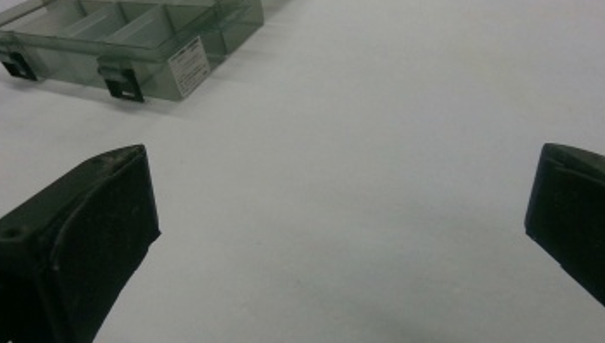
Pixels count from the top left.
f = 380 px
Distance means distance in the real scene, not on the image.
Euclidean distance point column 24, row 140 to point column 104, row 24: 4.3 inches
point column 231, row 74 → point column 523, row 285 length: 8.8 inches
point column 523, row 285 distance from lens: 5.5 inches
